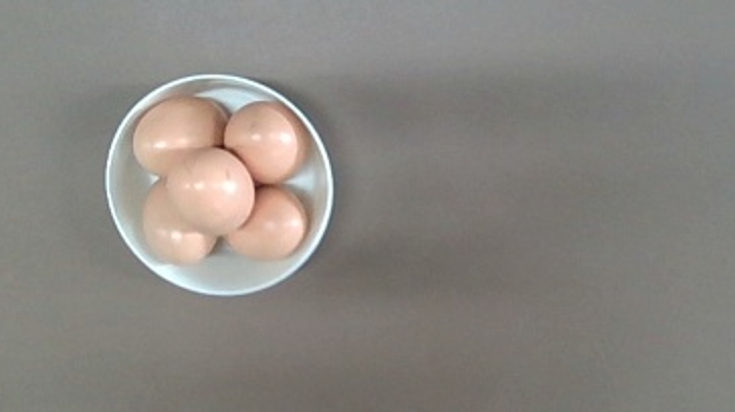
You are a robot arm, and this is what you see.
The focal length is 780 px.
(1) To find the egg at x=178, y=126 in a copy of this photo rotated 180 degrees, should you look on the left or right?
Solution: Right
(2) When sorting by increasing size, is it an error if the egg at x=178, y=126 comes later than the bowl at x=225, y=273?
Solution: Yes
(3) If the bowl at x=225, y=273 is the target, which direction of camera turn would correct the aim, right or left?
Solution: Left
